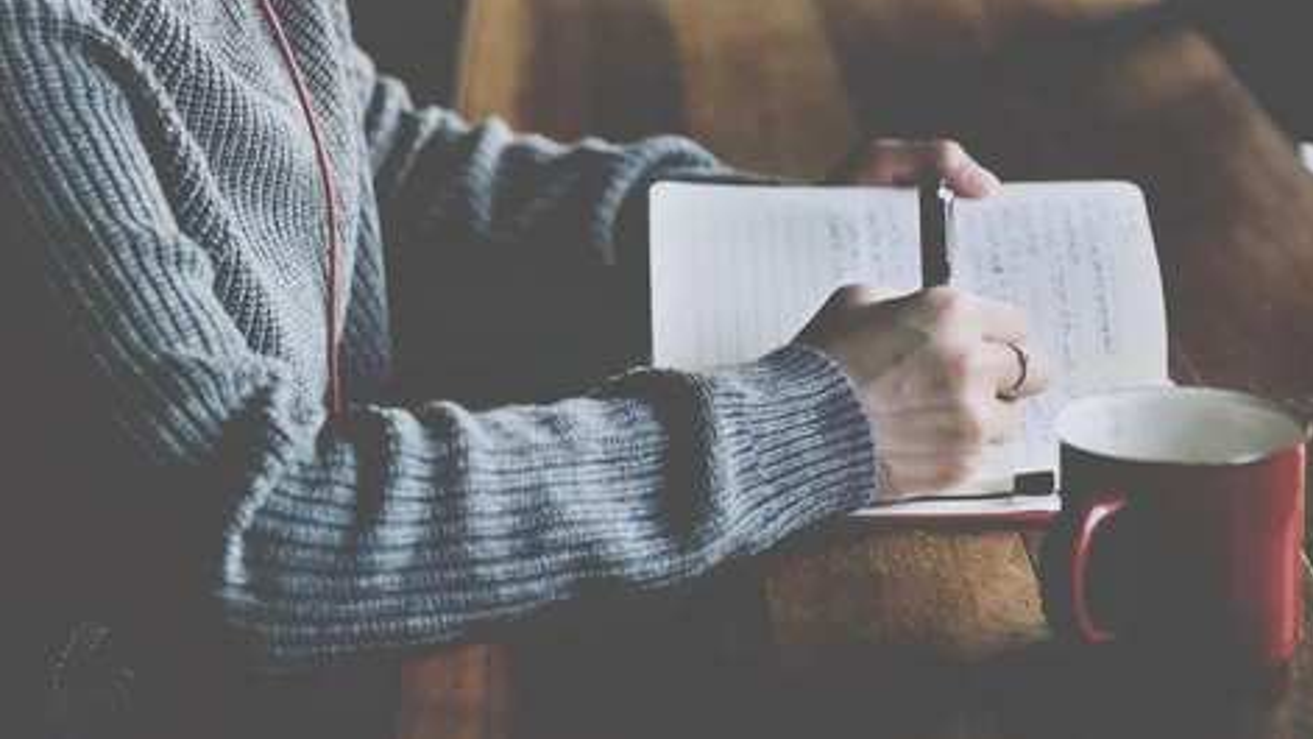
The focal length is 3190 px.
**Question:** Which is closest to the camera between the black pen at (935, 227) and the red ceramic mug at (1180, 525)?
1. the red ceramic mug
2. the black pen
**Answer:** 1

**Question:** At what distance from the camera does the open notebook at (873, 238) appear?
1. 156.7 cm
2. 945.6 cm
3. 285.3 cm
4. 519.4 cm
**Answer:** 1

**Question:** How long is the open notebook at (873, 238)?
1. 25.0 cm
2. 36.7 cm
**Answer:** 1

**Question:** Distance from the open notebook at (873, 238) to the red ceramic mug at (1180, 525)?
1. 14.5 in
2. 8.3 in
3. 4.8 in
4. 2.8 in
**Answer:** 1

